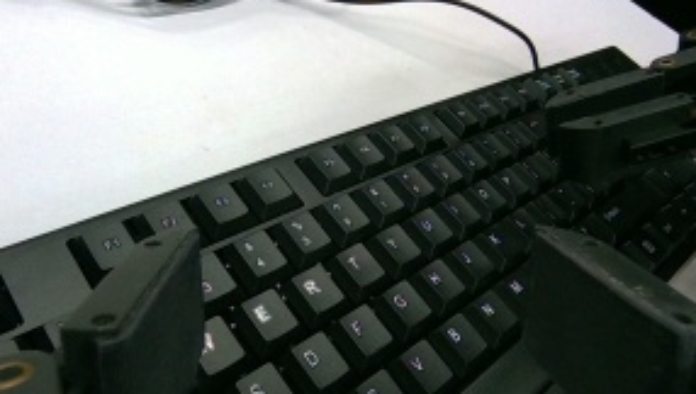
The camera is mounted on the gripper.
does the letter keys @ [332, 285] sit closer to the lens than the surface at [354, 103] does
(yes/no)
Yes

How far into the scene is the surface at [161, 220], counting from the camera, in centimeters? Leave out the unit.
15.9

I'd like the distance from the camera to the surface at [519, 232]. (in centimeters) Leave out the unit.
21.5

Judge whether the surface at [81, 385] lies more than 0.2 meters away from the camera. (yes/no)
No

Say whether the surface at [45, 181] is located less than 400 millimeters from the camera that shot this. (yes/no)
Yes

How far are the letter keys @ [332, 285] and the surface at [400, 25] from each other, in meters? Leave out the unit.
0.229

